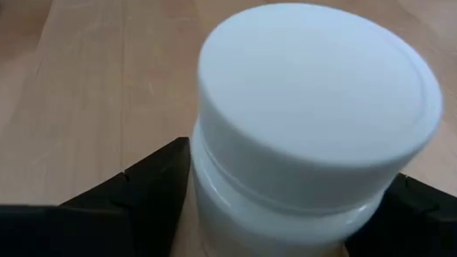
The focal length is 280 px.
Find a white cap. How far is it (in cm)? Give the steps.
Position in the image: (322, 105)
Edge pixels: (199, 107), (441, 107)
Apparent size = 441 - 199 = 242 px
Physical size ~ 4.5 cm
Depth = focal length * physical size / apparent size = 280 * 4.5 / 242 = 5.2 cm
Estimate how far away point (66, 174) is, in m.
0.112
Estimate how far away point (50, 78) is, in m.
0.149
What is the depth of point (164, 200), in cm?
7.7
